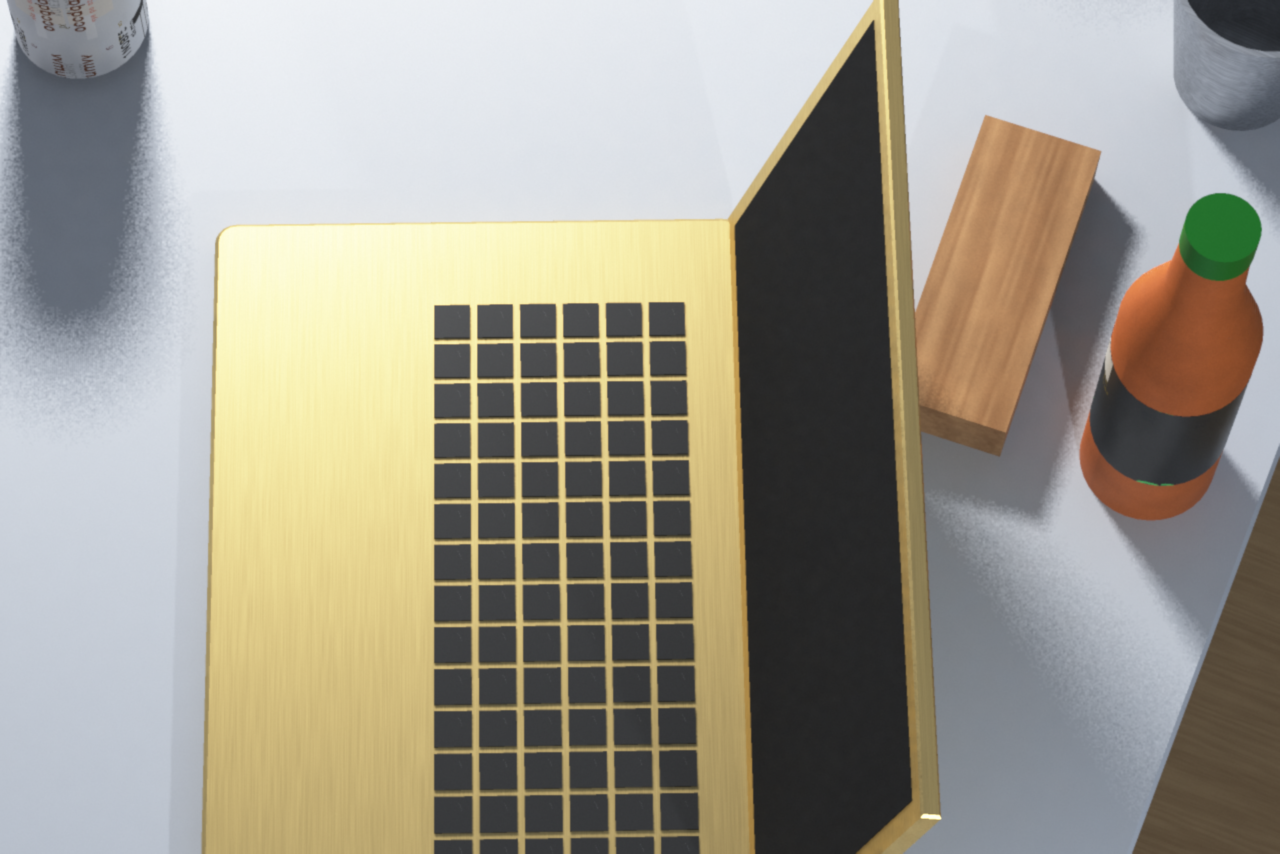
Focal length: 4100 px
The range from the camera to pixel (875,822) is 5.1 ft.
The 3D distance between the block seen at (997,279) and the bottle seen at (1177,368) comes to 0.5 ft.
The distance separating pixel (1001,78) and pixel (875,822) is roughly 1.5 ft.
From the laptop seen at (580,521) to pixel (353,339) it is 0.4 ft.
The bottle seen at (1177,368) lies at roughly 5.4 ft from the camera.
